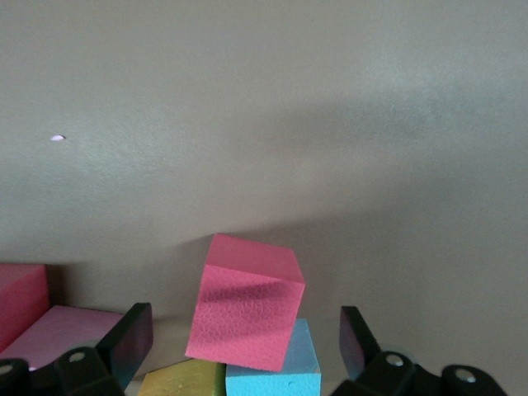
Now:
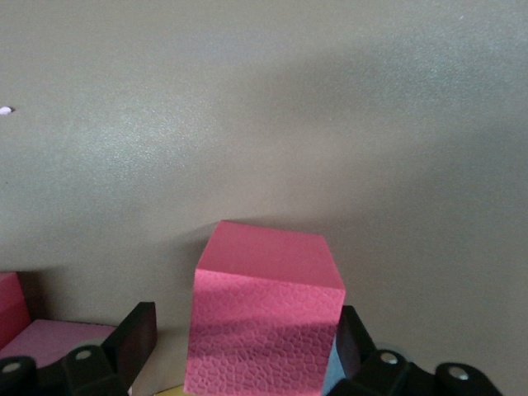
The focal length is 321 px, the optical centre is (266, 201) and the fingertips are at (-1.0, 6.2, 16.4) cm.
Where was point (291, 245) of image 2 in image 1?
[269, 253]
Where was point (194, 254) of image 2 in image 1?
[193, 257]
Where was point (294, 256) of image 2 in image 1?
[271, 261]
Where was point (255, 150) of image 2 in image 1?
[248, 178]
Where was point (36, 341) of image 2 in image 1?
[54, 324]
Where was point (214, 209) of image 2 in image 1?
[211, 224]
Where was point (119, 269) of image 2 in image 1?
[131, 266]
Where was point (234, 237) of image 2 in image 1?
[227, 245]
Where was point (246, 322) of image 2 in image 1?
[236, 304]
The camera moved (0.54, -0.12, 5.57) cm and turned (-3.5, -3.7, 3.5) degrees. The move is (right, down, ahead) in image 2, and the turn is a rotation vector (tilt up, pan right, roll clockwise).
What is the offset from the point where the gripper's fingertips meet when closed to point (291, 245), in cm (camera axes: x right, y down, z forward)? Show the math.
In image 1: (269, 253)
Lens distortion: small
Corrected for the turn = (269, 253) rotated by (3.5, 3.7, -3.5) degrees = (292, 232)
Parallax in y = 232 - 245 = -13 px
Pixels from centre = 232 - 201 = 31 px
Depth = (focal length * move down - pixels from centre * move ahead) / parallax = (321 * (-0.12) - 31 * 5.57) / (-13) = (-38.52 - 172.67) / (-13) = -211.19 / (-13) = 16.2 cm
Right of the camera = (x - centre x) * depth / focal length = (291 - 266) * 16.2 / 321 = 1.3 cm
Down from the camera = (y - centre y) * depth / focal length = (245 - 201) * 16.2 / 321 = 2.2 cm
Offset = (right, down, depth) - fingertips = (1.3, 2.2, 16.2) - (-1.0, 6.2, 16.4) = (2.3, -4.0, -0.2) cm
Between the fingers? no
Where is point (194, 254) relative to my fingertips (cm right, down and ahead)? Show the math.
In image 1: (193, 257)
Lens distortion: small
Corrected for the turn = (193, 257) rotated by (3.5, 3.7, -3.5) degrees = (218, 240)
Parallax in x = 218 - 194 = 24 px
Pixels from centre = 218 - 266 = -48 px
Depth = (focal length * move right - pixels from centre * move ahead) / parallax = (321 * 0.54 - (-48) * 5.57) / 24 = (173.34 - (-267.36)) / 24 = 440.7 / 24 = 18.4 cm
Right of the camera = (x - centre x) * depth / focal length = (194 - 266) * 18.4 / 321 = -4.1 cm
Down from the camera = (y - centre y) * depth / focal length = (254 - 201) * 18.4 / 321 = 3.0 cm
Offset = (right, down, depth) - fingertips = (-4.1, 3.0, 18.4) - (-1.0, 6.2, 16.4) = (-3.1, -3.2, 2.0) cm
Between the fingers? no
